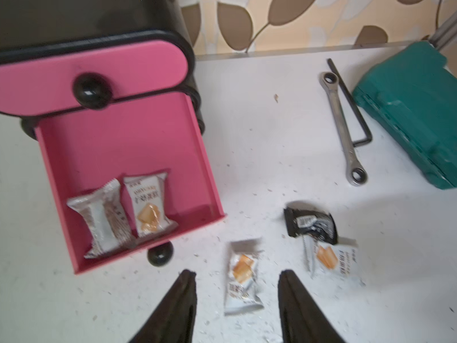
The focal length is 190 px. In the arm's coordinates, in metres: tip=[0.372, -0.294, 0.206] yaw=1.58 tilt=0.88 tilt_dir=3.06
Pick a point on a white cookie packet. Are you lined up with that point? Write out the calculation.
White cookie packet: pixel (243, 301)
Where the gripper would land, going straight down: (223, 265)
Offset right in the picture ≈ 0.027 m
Offset up in the picture ≈ -0.039 m
Picture right, in the arm's axes = (cos(yaw), sin(yaw)) = (cos(1.58), sin(1.58)) = (-0.009, 1.000)
Picture up, in the arm's axes = (-sin(yaw), cos(yaw)) = (-1.000, -0.009)
Move = offset right × picture right + offset up × picture up = 0.027 × (-0.009, 1.000) + (-0.039) × (-1.000, -0.009) = (0.039, 0.027) m
Goal = tip + move = (0.372, -0.294) + (0.039, 0.027) = (0.411, -0.267) m
Length of the move = √(0.039² + 0.027²) = 0.047 m
Lined up (within 0.02 m)? 0.047 ≥ 0.02, so no
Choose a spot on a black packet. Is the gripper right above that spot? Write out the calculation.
Black packet: pixel (314, 223)
Where the gripper would land, going straight down: (223, 265)
Offset right in the picture ≈ 0.126 m
Offset up in the picture ≈ 0.051 m
Picture right, in the arm's axes = (cos(yaw), sin(yaw)) = (cos(1.58), sin(1.58)) = (-0.009, 1.000)
Picture up, in the arm's axes = (-sin(yaw), cos(yaw)) = (-1.000, -0.009)
Move = offset right × picture right + offset up × picture up = 0.126 × (-0.009, 1.000) + 0.051 × (-1.000, -0.009) = (-0.052, 0.126) m
Goal = tip + move = (0.372, -0.294) + (-0.052, 0.126) = (0.320, -0.168) m
Length of the move = √((-0.052)² + 0.126²) = 0.136 m
Lined up (within 0.02 m)? 0.136 ≥ 0.02, so no
